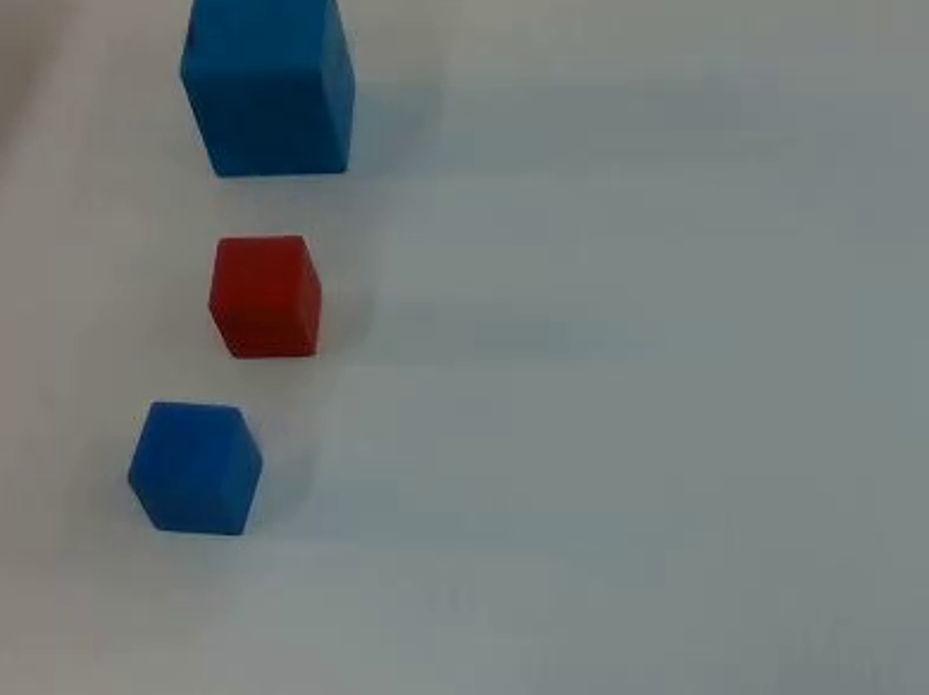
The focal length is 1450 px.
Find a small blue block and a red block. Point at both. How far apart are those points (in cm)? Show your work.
Small blue block: pixel (194, 474), depth: about 44.1 cm
Red block: pixel (267, 296), depth: about 47.8 cm
Gap across the image: about 6.2 cm
Depth gap = 47.8 - 44.1 = 3.7 cm
Distance = sqrt(gap across the image^2 + depth gap^2) = sqrt(6.2^2 + 3.7^2) = 7.2 cm
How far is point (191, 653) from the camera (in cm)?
44.2
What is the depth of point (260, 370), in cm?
49.8
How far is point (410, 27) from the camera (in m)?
0.58
